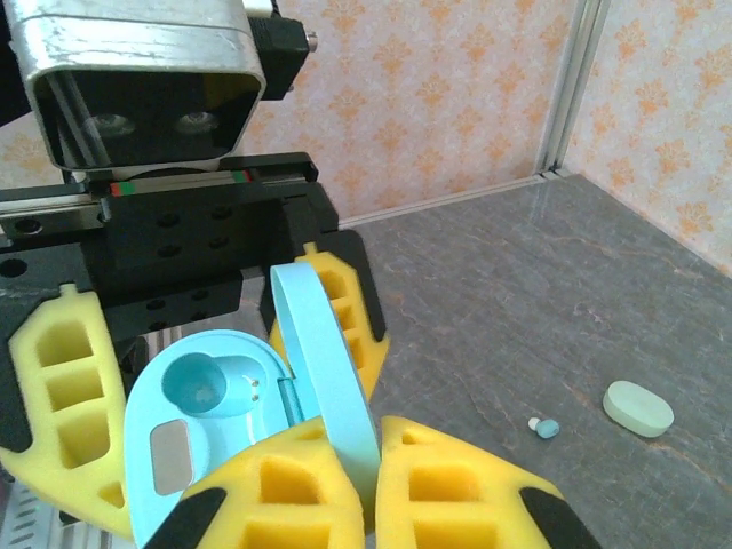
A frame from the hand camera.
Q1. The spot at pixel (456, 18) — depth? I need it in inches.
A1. I'd estimate 25.6 in.

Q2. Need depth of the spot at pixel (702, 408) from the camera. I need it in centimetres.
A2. 45.3 cm or so.

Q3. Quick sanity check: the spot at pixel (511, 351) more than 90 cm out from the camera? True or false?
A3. False

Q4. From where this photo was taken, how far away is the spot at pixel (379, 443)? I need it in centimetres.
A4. I'd estimate 7.8 cm.

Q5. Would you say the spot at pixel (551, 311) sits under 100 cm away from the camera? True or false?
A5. True

